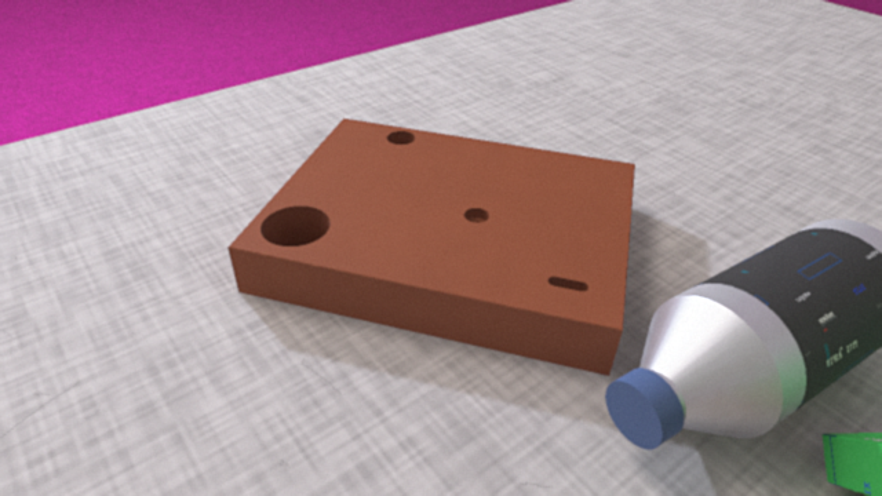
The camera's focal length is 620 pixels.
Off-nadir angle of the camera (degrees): 51°
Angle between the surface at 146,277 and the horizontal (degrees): 0°
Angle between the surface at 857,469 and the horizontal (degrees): 90°
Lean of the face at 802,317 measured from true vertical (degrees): 63°
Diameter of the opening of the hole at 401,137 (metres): 0.020 m
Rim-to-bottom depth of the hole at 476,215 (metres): 0.007 m
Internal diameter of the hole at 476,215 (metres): 0.015 m
